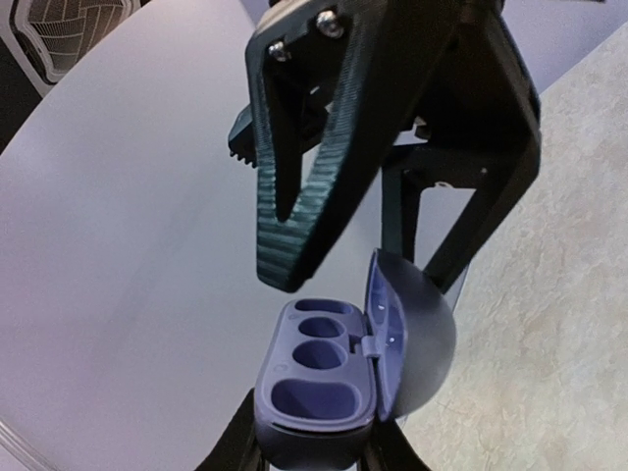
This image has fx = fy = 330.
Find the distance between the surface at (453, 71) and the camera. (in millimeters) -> Roughly 86 millimeters.
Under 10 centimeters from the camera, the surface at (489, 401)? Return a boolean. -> False
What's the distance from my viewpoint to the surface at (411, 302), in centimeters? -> Roughly 7.2 centimeters.
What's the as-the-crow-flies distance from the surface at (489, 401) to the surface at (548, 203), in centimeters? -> Roughly 31.4 centimeters.
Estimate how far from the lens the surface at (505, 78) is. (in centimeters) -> Roughly 7.8 centimeters.
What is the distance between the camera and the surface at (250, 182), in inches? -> Roughly 22.7 inches.
